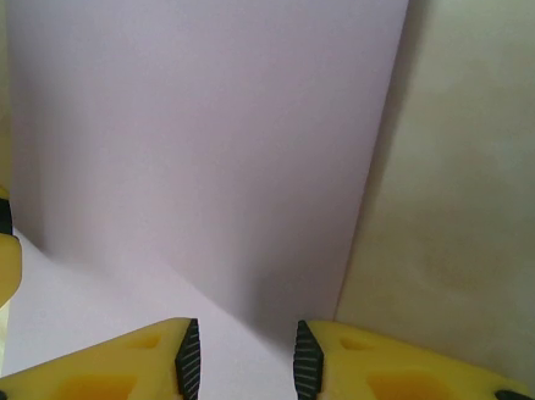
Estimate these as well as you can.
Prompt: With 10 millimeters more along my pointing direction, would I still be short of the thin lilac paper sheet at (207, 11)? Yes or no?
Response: Yes

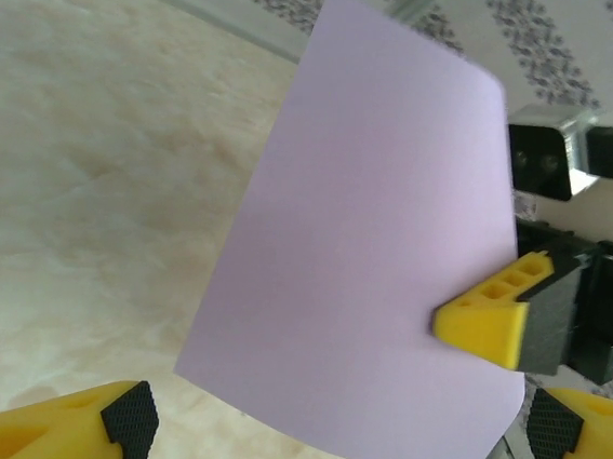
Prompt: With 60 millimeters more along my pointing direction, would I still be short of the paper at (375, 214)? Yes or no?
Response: Yes

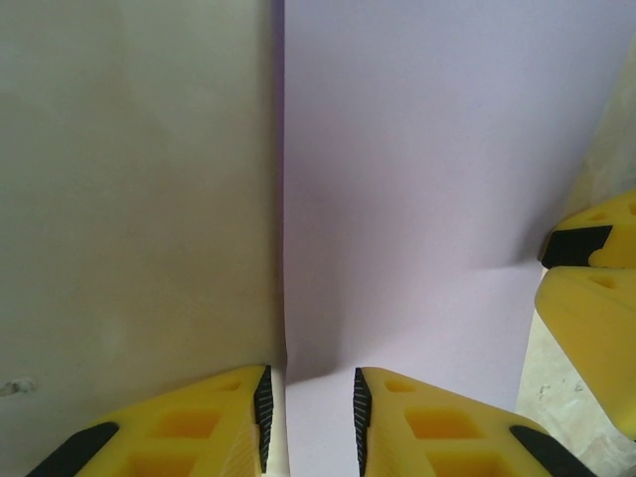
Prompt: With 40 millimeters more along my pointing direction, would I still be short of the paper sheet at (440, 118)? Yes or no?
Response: No

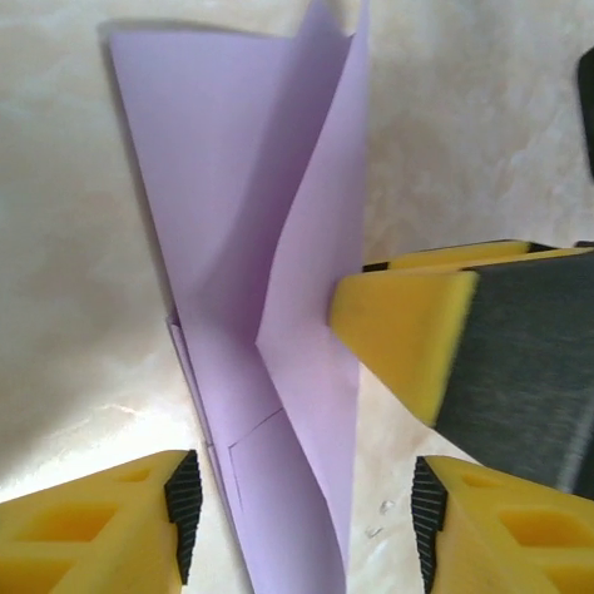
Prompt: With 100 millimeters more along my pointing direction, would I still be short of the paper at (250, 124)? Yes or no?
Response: No

